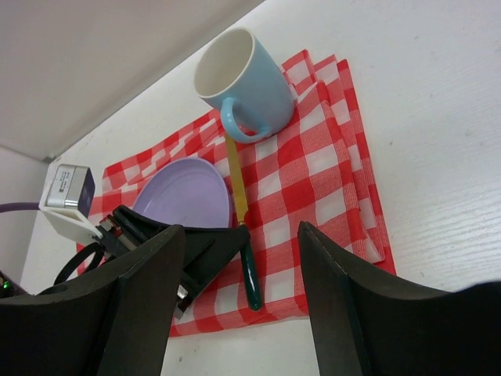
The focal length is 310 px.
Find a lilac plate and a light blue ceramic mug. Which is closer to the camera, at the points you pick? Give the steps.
Lilac plate: at (186, 193), depth ~ 41.9 cm
Light blue ceramic mug: at (239, 78), depth ~ 28.1 cm
Depths: 28.1 < 41.9
Closer to the camera: light blue ceramic mug
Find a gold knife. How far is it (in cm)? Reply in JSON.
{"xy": [253, 290], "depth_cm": 29.0}
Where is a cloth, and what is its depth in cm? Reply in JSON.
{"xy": [310, 174], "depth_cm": 30.9}
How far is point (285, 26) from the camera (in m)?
0.433
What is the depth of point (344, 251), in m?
0.104
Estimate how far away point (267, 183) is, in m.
0.342
